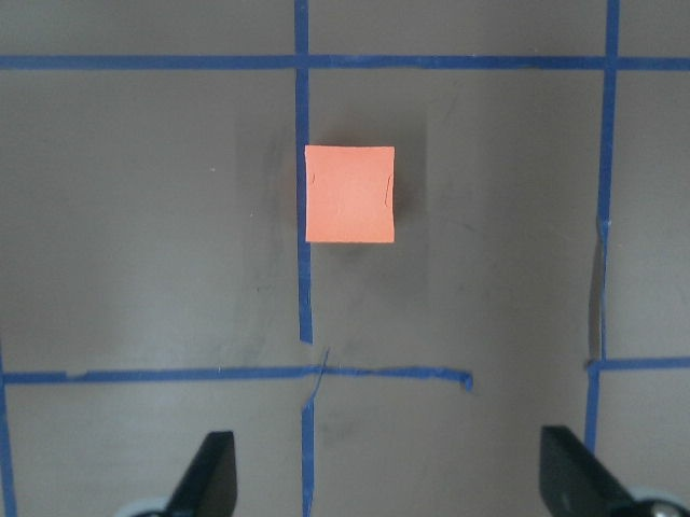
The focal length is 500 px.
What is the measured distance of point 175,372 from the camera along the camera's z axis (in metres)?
0.394

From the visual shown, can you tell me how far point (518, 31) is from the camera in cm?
36.8

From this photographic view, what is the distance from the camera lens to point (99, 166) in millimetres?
370

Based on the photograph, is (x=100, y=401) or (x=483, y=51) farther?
(x=100, y=401)

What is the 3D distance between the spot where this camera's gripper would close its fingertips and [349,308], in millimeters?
234

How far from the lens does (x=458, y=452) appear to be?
1.359ft

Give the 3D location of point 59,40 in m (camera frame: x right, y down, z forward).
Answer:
(-0.205, -0.158, 0.356)

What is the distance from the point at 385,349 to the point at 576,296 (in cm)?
15.8

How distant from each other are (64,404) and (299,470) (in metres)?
0.194

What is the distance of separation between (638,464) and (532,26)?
36.8 centimetres

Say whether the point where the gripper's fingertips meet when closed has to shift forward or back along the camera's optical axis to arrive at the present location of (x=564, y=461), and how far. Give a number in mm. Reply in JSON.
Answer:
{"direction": "back", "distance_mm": 32}

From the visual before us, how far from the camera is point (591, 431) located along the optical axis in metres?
0.417

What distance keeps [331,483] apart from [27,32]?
41.3cm

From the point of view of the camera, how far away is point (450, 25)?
366 mm

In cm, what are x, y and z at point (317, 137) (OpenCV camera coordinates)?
(-2.2, -9.2, 37.4)

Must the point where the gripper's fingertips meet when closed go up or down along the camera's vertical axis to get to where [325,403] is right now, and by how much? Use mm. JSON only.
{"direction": "down", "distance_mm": 58}

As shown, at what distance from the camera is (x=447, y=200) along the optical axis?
0.384 m

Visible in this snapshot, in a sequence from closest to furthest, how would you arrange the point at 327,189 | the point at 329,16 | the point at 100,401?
the point at 327,189
the point at 329,16
the point at 100,401

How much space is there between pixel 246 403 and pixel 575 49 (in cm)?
37.1

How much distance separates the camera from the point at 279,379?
399 millimetres

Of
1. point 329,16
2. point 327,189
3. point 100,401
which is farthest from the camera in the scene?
point 100,401

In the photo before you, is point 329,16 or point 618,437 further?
point 618,437

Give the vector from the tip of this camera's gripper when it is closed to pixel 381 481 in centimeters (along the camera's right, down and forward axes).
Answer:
(1.7, 12.7, 25.5)

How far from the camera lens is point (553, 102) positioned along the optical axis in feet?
1.236

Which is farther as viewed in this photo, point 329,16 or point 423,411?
point 423,411

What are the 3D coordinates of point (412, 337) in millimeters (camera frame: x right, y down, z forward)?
(53, 62, 399)

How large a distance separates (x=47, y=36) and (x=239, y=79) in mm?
139
